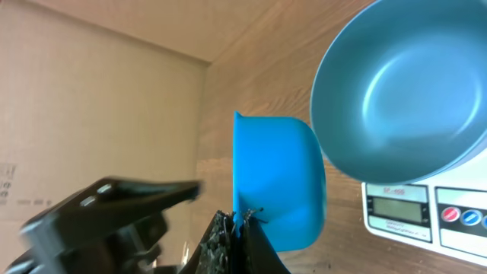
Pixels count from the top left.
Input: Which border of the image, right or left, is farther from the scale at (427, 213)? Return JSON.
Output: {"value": "left"}
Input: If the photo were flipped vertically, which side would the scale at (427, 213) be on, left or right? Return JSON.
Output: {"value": "right"}
